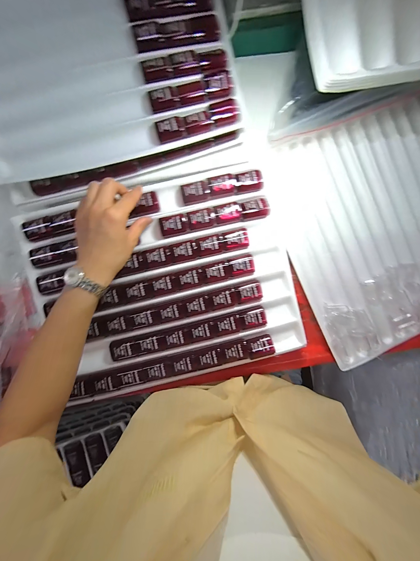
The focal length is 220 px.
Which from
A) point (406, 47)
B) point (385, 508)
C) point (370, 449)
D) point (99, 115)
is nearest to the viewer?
point (385, 508)

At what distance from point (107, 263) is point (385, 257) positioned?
44.9cm

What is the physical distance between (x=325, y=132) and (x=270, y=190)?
140 millimetres

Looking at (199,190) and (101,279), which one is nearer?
(101,279)

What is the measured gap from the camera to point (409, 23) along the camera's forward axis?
261 millimetres

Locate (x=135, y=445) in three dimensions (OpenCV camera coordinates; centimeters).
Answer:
(-8.9, 19.8, 26.3)

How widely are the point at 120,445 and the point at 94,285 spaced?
0.192 meters

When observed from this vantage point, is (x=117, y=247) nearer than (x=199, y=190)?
Yes

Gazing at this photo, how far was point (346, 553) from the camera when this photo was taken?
0.461 ft

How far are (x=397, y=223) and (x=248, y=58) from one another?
380 millimetres

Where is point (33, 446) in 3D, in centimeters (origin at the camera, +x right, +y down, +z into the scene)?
(-18.4, 17.3, 22.9)

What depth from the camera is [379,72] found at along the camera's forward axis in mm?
270

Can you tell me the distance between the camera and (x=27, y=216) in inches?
13.31

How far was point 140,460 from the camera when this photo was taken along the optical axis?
0.243m

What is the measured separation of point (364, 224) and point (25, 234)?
0.552m

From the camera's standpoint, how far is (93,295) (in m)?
0.273

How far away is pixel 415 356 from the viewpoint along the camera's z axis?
54.6cm

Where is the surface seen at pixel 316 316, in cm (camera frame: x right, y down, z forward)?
(18.3, 6.2, 37.4)

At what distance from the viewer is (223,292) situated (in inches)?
13.09

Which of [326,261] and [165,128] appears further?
[326,261]

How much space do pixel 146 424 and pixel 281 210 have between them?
38.6 cm

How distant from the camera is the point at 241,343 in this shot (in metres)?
0.337

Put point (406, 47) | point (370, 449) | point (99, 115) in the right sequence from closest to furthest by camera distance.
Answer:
point (406, 47) → point (99, 115) → point (370, 449)
